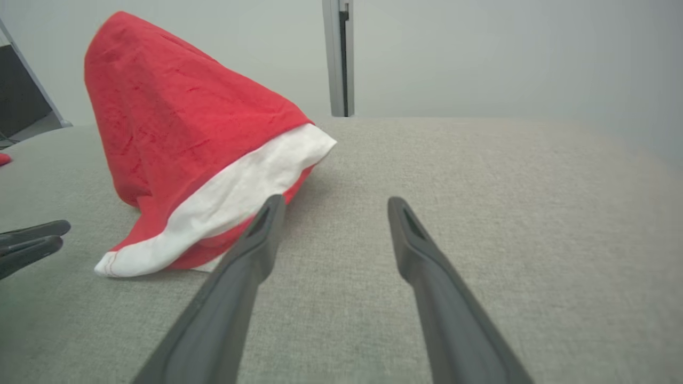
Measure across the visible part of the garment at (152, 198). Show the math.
True size ≈ 17.3 cm
Edges: (109, 276), (227, 68)
Size in the image = √((227 - 109)² + (276 - 68)²) = 239 px
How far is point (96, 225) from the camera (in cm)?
23.0
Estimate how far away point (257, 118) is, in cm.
18.2
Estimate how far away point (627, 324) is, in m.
0.143
